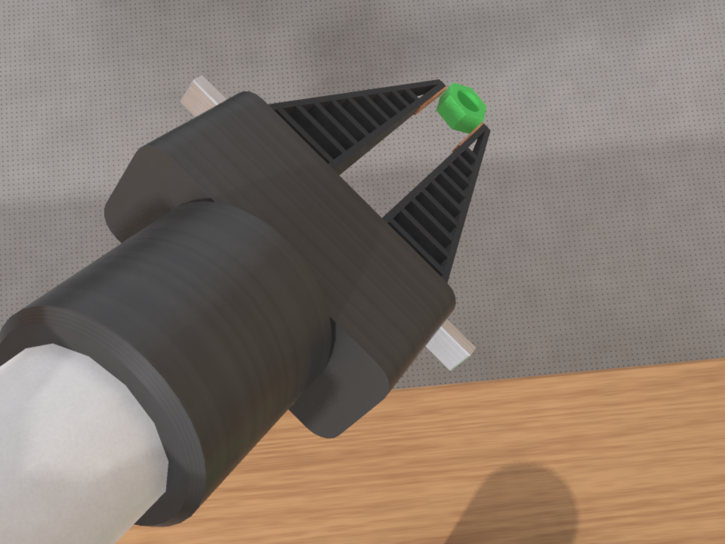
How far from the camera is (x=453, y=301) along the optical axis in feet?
0.969

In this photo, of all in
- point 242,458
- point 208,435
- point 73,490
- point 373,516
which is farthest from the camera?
point 373,516

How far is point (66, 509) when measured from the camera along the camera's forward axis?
0.610 feet

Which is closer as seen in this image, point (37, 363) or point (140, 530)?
point (37, 363)

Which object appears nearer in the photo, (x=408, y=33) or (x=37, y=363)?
(x=37, y=363)

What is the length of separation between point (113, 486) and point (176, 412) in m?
0.021

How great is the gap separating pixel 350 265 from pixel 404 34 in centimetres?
140.2

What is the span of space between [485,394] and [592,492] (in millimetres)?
94

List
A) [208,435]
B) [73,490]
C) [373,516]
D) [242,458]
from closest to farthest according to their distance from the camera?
[73,490]
[208,435]
[242,458]
[373,516]

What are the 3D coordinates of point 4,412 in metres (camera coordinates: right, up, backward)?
(-0.076, -0.030, -0.190)

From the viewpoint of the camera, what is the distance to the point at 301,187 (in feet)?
0.925

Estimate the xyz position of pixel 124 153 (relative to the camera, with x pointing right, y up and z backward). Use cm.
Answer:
(-41.7, 20.7, -157.5)

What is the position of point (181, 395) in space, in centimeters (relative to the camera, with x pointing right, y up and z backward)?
(-4.1, -2.8, -20.4)

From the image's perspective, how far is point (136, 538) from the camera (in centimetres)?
58.7

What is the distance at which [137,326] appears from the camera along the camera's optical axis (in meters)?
0.207

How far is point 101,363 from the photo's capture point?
0.206m

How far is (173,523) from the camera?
8.99 inches

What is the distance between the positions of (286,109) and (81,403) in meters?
0.154

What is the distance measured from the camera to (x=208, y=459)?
0.693ft

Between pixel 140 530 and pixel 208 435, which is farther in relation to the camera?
pixel 140 530

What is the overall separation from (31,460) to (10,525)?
0.045ft

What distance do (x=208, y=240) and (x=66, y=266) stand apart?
4.549 feet

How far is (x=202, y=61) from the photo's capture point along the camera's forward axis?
1.604m
